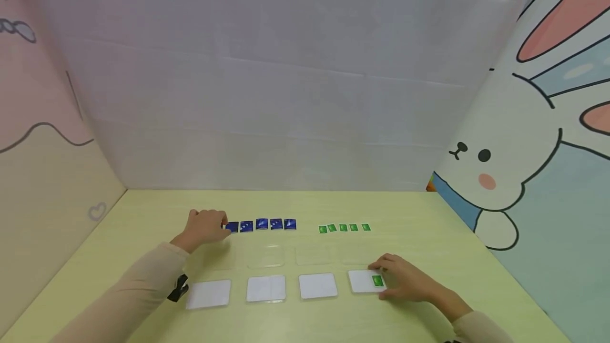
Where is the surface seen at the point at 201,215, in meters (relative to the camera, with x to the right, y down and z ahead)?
(-0.222, 0.103, 0.483)

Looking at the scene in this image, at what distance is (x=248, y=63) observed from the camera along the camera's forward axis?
50.1 centimetres

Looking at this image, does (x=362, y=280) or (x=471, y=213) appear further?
(x=471, y=213)

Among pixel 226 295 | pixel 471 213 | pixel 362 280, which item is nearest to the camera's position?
pixel 226 295

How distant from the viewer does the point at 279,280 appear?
0.476 metres

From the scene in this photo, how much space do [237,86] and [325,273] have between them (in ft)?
1.651

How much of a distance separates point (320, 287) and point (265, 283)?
0.115 metres

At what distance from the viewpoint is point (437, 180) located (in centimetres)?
76.9

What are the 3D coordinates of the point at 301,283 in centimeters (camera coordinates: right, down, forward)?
(-1.0, 26.3, 47.9)

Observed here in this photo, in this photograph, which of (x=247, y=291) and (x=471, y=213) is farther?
(x=471, y=213)

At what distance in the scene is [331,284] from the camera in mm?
483

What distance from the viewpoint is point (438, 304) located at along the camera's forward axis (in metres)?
0.390

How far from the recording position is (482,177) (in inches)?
24.48

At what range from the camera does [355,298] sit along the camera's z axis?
46.7 cm

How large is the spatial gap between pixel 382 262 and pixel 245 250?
312 millimetres

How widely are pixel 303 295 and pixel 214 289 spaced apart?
0.176 m

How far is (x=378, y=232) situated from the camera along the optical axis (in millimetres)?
617

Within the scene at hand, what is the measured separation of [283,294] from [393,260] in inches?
9.62

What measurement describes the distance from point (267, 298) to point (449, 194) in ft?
2.115

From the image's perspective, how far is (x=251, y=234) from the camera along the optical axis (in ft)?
1.878

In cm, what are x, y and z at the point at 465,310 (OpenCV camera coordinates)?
(26.7, 25.9, 38.3)

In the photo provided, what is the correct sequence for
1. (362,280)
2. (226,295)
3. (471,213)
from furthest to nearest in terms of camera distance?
1. (471,213)
2. (362,280)
3. (226,295)
